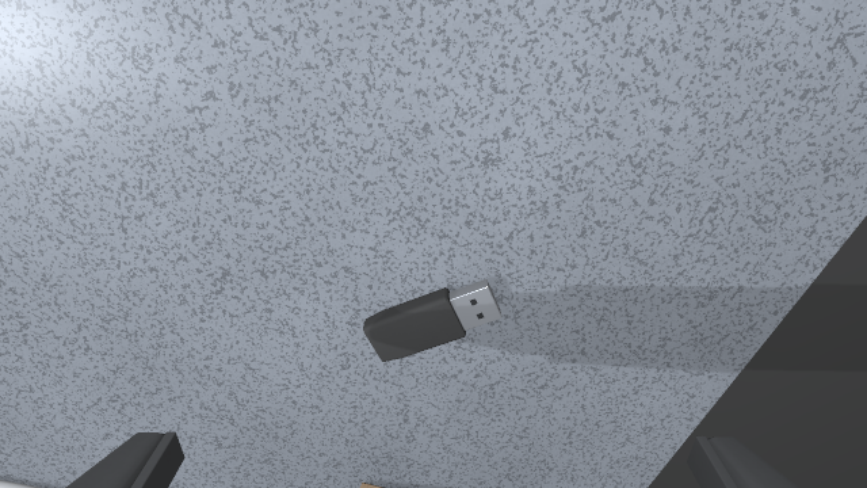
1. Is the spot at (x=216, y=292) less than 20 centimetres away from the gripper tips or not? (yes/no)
Yes.
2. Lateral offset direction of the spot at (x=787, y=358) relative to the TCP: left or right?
Right.
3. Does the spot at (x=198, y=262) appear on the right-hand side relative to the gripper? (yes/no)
No.
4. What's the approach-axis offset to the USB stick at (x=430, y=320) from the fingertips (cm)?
Around 4.2 centimetres.
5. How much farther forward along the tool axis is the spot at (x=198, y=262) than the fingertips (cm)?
Around 5.0 centimetres.
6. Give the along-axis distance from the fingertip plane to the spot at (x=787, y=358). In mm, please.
Around 50 millimetres.
